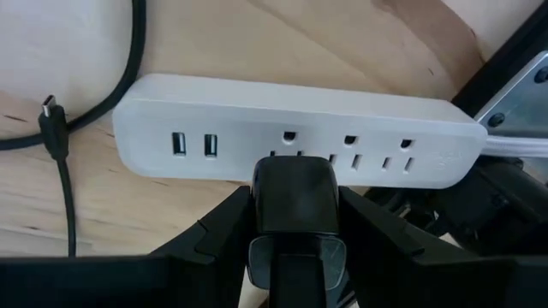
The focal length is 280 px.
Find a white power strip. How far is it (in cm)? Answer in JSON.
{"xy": [200, 125], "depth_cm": 11.9}
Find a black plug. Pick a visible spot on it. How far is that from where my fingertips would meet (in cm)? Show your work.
Where the fingertips would meet: at (299, 199), depth ≈ 10.9 cm
Black plug: at (52, 120), depth ≈ 12.8 cm
Forward = object depth - fingertip depth = 12.8 - 10.9 = 1.9 cm
Right of the fingertips ≈ -11.3 cm
Down from the fingertips ≈ -3.3 cm
Total distance = √(forward² + right² + down²) = √(1.9² + (-11.3)² + (-3.3)²) = 11.9 cm
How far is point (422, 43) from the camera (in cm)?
15.0
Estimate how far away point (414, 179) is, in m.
0.148
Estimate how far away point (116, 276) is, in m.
0.034
